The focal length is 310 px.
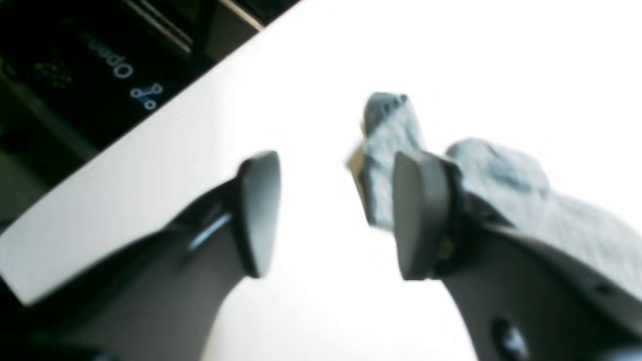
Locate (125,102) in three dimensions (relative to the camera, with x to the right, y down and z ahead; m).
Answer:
(-0.455, -0.183, 0.747)

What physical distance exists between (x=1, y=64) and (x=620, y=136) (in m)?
1.19

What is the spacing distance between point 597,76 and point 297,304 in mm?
392

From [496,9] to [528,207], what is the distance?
0.24 m

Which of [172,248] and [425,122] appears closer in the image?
[172,248]

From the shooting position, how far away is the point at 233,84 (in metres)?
0.27

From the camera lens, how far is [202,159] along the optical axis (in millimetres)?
245

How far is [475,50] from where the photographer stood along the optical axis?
312 mm

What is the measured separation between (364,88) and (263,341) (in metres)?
0.22

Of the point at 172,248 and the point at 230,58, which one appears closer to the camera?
the point at 172,248

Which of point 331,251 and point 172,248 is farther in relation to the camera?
point 331,251

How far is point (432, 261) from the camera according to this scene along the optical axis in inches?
3.36

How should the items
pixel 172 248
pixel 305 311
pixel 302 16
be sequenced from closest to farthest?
pixel 172 248 → pixel 305 311 → pixel 302 16

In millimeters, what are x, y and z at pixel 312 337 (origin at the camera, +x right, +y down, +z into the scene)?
(-5, 108, 208)

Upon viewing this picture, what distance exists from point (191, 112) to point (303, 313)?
182mm

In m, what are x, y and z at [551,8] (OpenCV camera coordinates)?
(0.276, -0.206, 0.350)

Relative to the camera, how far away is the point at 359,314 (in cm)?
21.5

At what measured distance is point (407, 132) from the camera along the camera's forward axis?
0.885ft

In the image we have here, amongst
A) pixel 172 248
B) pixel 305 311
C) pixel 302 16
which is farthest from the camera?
pixel 302 16

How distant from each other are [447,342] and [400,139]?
16.5 cm

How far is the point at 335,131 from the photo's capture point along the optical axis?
263 mm

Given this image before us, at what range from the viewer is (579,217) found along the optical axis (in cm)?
25.3

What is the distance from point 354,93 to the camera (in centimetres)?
27.9
